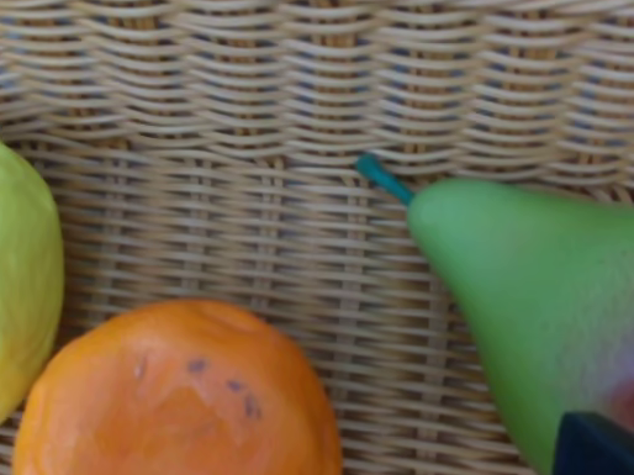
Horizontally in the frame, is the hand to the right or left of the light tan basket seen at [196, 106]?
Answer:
Right
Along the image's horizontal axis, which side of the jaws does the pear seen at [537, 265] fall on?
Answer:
Right
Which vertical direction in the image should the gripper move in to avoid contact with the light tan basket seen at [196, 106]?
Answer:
Down
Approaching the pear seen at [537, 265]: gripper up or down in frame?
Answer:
Up
